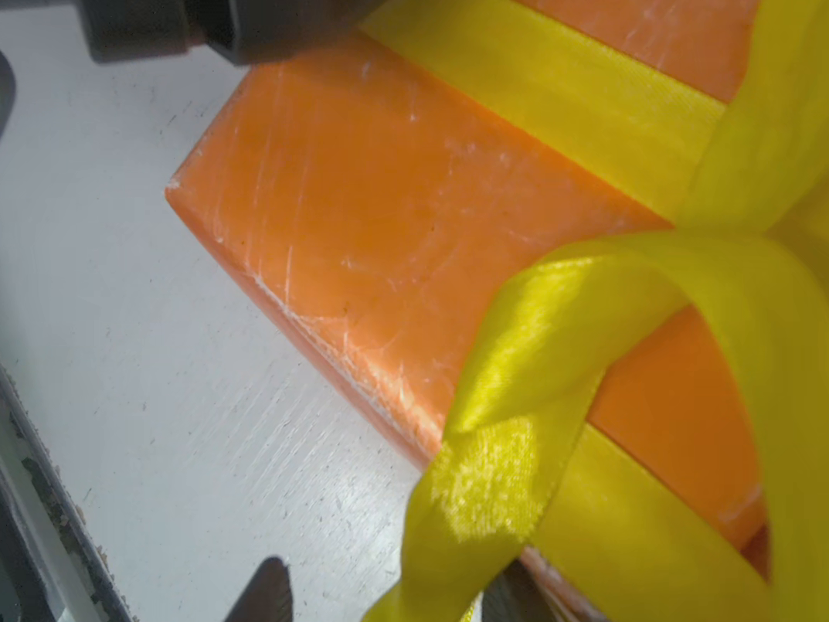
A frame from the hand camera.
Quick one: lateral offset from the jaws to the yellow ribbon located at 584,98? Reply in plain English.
Something like 4 cm to the right.
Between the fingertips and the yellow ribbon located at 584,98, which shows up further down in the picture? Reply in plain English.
In the picture, the fingertips appear further down.
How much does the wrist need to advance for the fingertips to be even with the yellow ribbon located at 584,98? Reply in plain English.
It's 4 cm.
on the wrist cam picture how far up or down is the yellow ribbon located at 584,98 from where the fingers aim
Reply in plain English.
Around 7 cm up, I think.
